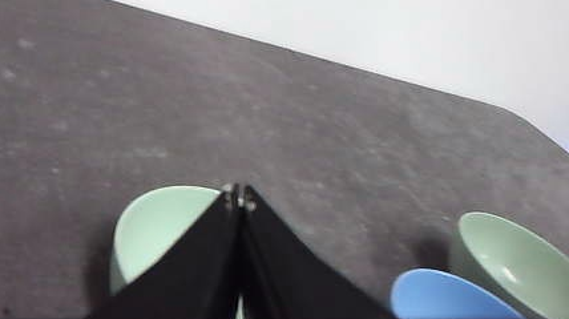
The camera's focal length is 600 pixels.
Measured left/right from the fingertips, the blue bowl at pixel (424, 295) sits 13 cm right.
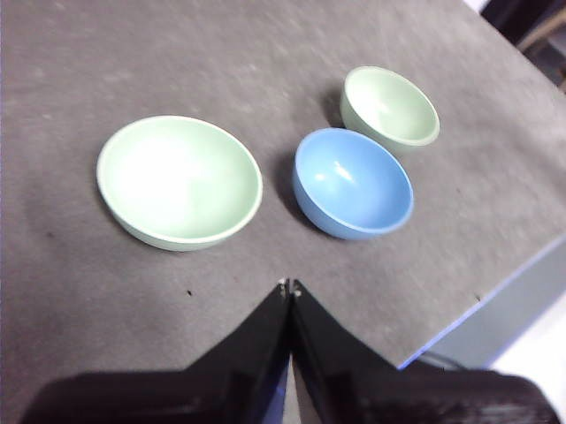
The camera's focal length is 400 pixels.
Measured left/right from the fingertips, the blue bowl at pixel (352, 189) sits 8 cm right.
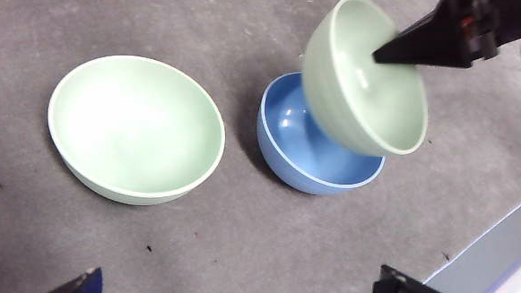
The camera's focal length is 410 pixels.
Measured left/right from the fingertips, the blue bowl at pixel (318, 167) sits 8 cm right.
